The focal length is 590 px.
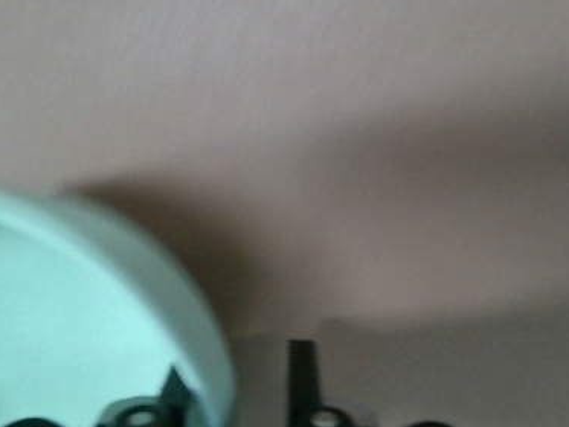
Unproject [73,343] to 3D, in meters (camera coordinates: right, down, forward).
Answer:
(-0.069, 0.043, 0.199)

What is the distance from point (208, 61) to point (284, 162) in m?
0.04

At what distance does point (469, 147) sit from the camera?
169mm

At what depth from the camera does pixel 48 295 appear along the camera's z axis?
196 mm

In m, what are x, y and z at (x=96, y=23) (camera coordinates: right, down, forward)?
(-0.060, -0.060, 0.183)

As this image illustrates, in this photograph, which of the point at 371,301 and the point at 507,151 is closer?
the point at 507,151

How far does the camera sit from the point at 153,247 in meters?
0.18

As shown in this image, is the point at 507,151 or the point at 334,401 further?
the point at 334,401

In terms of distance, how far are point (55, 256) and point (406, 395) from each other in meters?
0.12

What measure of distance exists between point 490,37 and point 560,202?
0.05 metres

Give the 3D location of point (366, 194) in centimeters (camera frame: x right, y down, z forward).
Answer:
(2.5, -0.6, 17.9)

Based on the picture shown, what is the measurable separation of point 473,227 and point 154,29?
11.4 centimetres

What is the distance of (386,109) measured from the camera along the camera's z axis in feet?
0.56

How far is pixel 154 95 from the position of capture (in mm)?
185

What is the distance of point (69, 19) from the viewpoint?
18.5 cm

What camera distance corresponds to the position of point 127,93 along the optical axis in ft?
0.61

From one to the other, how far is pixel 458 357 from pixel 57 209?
0.13 m

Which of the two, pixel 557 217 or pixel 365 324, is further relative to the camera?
pixel 365 324

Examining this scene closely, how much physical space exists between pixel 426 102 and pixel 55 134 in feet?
0.40

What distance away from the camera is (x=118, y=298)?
192mm

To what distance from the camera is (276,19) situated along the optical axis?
171 mm
